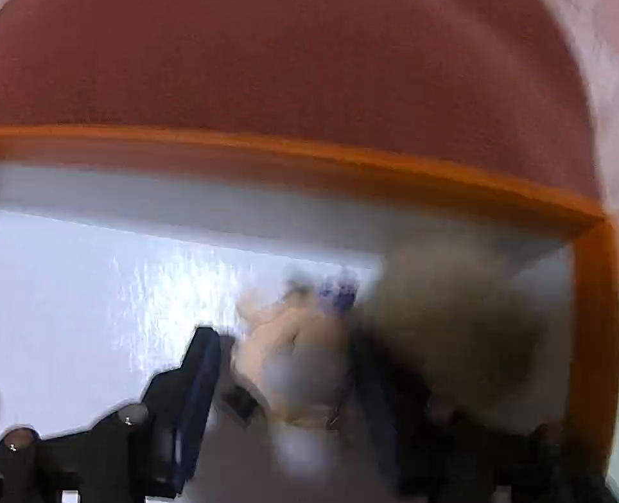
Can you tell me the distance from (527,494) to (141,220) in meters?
0.140

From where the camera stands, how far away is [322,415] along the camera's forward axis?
0.107 m

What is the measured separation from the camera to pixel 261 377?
110 mm

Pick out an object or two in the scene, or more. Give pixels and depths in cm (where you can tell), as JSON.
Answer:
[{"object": "box", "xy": [218, 148]}, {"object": "fuzzy tan ball", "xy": [456, 315]}, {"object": "small beige toy", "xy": [295, 354], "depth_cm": 11.0}]

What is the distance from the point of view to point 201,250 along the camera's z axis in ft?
0.441

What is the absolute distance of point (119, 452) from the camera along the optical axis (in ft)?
0.211

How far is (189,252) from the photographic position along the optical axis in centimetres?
13.4

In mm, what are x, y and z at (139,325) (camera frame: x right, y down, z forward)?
(-60, 27, 129)

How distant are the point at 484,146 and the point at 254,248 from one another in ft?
0.287

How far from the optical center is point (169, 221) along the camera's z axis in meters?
0.128

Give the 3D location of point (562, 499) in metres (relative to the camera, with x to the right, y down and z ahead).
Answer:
(0.049, 0.047, 0.053)

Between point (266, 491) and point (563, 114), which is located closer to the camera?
point (266, 491)

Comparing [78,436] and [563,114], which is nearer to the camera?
[78,436]

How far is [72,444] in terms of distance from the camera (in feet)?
0.220

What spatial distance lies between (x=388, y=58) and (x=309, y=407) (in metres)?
0.114

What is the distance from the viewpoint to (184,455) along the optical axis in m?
0.073

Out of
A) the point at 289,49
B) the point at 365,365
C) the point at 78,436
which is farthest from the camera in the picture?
the point at 289,49
